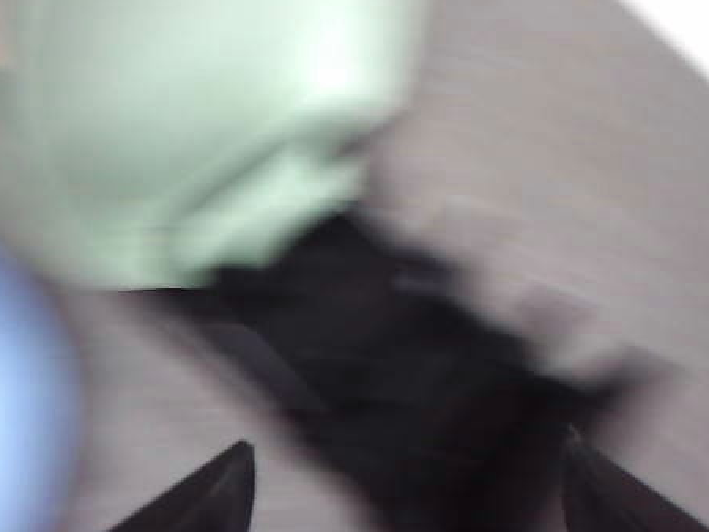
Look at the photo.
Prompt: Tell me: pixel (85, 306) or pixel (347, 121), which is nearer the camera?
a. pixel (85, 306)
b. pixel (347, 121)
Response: a

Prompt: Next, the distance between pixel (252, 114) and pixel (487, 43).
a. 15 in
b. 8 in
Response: b

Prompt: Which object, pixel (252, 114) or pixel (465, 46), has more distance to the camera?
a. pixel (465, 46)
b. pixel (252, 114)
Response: a

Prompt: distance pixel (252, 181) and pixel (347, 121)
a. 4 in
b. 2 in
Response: a

